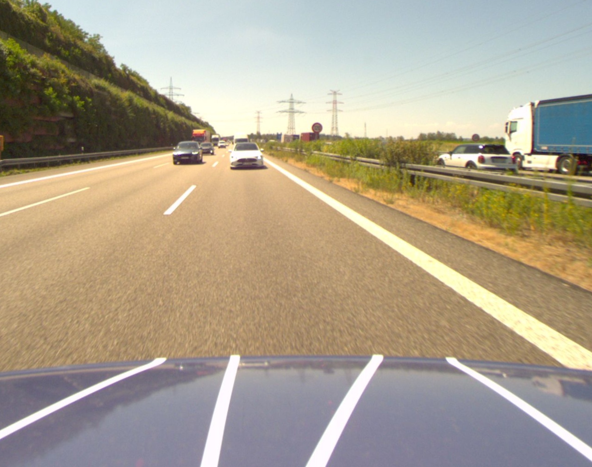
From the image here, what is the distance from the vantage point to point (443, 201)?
428 inches

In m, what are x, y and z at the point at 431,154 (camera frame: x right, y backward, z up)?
(3.94, -13.07, 2.43)

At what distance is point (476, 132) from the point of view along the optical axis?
1703 inches

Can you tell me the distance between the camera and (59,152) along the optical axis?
3209cm

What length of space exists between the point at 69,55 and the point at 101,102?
34.1 feet

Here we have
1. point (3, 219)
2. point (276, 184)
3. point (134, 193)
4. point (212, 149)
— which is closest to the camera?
point (3, 219)

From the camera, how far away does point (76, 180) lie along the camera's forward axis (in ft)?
58.4

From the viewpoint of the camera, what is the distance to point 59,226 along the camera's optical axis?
8140 mm

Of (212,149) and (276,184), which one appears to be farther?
(212,149)

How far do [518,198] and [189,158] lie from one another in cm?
2389

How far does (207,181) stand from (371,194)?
7.13 m

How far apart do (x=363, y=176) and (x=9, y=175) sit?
1832 cm

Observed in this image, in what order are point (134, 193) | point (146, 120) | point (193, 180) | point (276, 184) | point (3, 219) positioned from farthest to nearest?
point (146, 120) → point (193, 180) → point (276, 184) → point (134, 193) → point (3, 219)

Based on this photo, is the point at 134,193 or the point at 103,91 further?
the point at 103,91

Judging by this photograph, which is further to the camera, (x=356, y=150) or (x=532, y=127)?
(x=532, y=127)

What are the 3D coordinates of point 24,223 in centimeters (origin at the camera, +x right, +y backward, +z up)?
(-575, -834, 16)

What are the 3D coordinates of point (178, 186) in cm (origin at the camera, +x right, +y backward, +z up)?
(-443, -1523, 173)

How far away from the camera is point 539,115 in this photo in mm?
25068

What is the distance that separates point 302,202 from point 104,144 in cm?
4162

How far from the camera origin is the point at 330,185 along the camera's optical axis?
14.8 m

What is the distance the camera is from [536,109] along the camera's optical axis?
2543 centimetres

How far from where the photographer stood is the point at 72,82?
38.0m

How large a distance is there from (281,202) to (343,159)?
10023 mm
